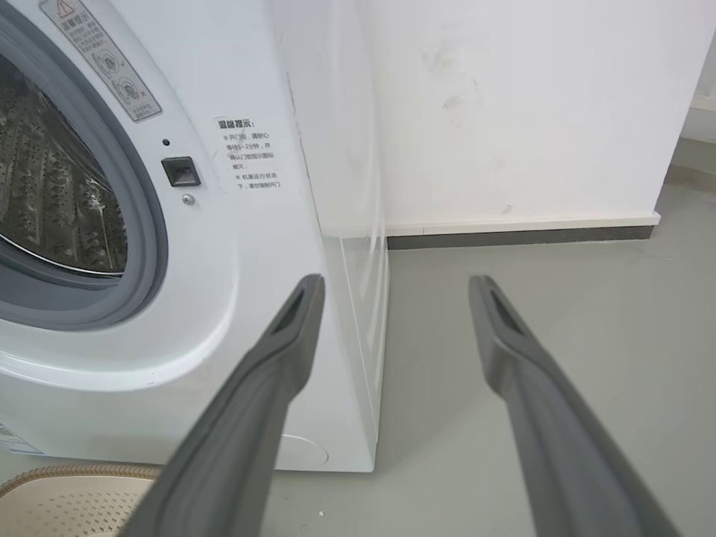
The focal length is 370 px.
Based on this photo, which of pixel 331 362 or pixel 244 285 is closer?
pixel 244 285

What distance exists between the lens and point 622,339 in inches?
26.15

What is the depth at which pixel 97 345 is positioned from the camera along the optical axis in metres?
0.43

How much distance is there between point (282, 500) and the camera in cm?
54.1

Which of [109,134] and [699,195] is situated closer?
[109,134]

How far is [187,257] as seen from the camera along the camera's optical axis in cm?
33.9

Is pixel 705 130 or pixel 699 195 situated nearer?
pixel 699 195

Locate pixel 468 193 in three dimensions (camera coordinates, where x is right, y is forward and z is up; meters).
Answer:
(0.269, 0.881, 0.185)

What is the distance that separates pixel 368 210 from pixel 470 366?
0.36m

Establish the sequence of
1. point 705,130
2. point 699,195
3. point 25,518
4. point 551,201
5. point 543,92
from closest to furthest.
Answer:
1. point 25,518
2. point 543,92
3. point 551,201
4. point 699,195
5. point 705,130

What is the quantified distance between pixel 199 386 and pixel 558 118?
32.20 inches

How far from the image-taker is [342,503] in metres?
0.53

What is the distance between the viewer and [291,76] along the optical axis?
225 mm

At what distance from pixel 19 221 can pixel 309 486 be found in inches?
21.53

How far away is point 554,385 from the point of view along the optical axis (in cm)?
7.3

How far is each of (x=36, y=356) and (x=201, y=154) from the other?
37.6 cm

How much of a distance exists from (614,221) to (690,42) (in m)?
0.39

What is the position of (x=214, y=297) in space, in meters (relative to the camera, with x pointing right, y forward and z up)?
(-0.135, 0.361, -0.027)

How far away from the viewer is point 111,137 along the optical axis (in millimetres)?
274

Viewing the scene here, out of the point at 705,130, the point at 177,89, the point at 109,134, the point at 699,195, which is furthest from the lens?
the point at 705,130

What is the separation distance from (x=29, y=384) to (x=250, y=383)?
1.805ft

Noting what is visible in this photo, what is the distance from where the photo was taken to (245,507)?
0.209 ft

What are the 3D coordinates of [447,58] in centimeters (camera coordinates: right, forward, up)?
(17.8, 71.7, 42.1)
